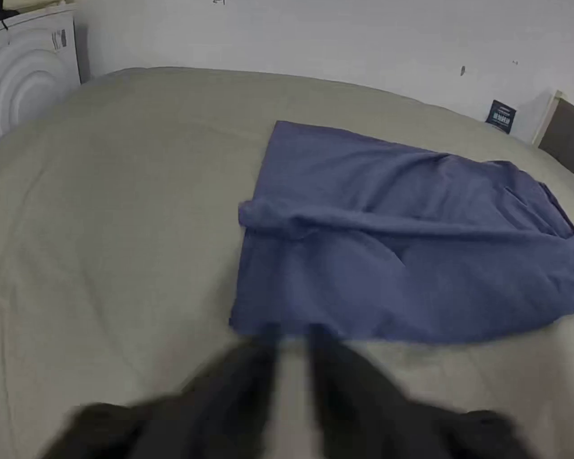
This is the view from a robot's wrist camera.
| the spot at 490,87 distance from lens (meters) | 0.754 |
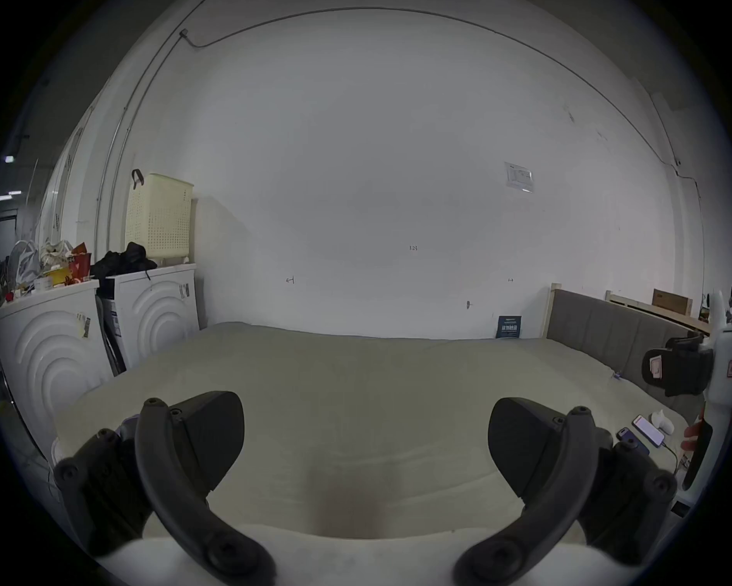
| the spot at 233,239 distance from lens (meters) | 1.105 |
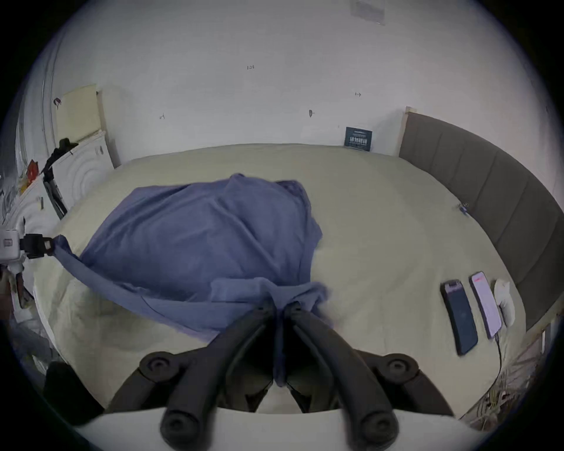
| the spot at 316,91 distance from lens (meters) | 0.718 |
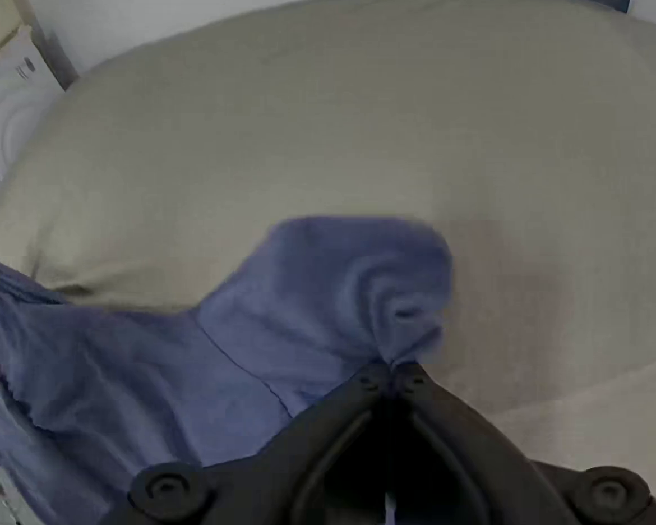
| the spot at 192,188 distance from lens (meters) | 0.332 |
